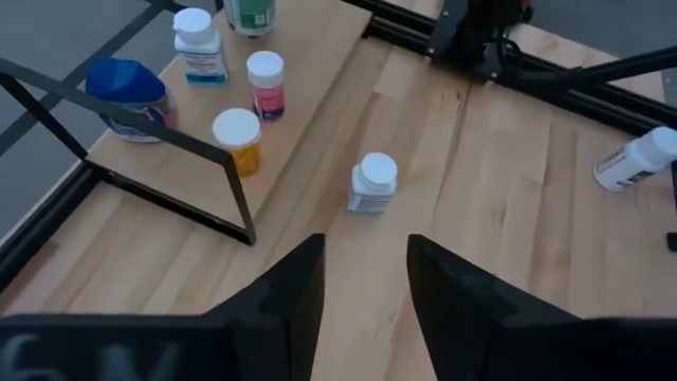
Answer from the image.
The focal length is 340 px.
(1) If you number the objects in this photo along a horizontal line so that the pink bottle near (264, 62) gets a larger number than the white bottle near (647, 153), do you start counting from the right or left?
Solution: Right.
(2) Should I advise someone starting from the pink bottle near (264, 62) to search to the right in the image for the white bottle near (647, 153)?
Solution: Yes.
